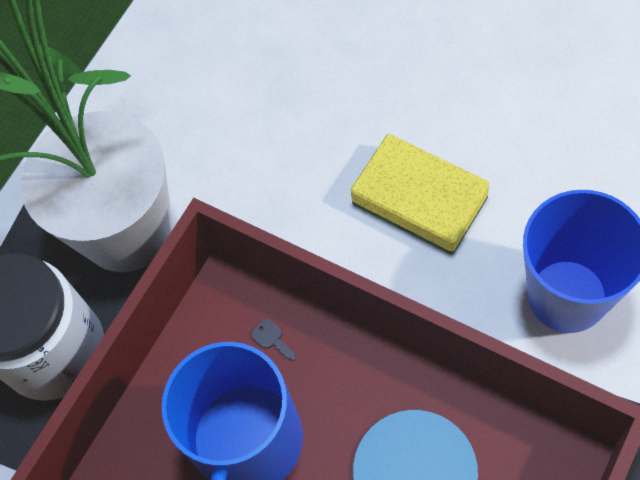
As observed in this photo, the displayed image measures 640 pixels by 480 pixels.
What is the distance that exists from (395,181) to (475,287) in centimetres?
11.0

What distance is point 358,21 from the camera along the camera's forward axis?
954 mm

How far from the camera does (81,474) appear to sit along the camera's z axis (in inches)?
31.24

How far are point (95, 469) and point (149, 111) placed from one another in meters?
0.33

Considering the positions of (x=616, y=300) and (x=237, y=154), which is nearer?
(x=616, y=300)

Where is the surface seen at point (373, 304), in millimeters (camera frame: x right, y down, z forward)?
(41, 49, 777)

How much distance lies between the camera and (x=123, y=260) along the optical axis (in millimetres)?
832

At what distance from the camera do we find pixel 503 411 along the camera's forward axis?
0.78 metres

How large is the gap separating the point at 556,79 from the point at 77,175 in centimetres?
42.9

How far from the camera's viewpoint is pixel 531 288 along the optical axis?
76.5 centimetres

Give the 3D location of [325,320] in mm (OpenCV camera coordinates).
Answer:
(4, 66, 828)

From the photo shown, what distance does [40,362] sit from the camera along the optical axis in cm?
74.7

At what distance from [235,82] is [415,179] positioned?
20.5 centimetres

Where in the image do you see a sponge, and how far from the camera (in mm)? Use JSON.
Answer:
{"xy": [420, 193], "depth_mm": 842}

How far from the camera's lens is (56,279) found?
74.7 cm

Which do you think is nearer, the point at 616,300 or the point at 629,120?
the point at 616,300

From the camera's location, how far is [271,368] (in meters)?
0.71
